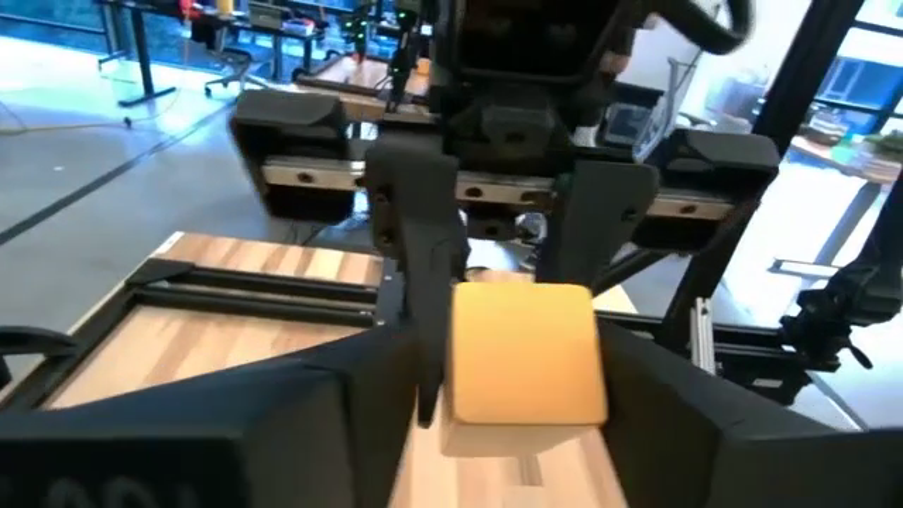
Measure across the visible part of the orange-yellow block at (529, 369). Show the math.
True size ≈ 3.1 cm
Endpoints: (446, 369), (601, 369)
Size in pixels = 601 − 446 = 155 px
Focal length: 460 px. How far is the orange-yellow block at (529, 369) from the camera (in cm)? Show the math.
Distance = focal length × true size / size in pixels = 460 × 3.1 / 155 = 9.2 cm
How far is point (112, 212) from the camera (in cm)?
234.5
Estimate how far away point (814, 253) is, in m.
3.163
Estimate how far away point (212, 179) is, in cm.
286.0
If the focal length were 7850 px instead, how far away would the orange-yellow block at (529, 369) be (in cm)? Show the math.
Distance = focal length × true size / size in pixels = 7850 × 3.1 / 155 = 157.0 cm
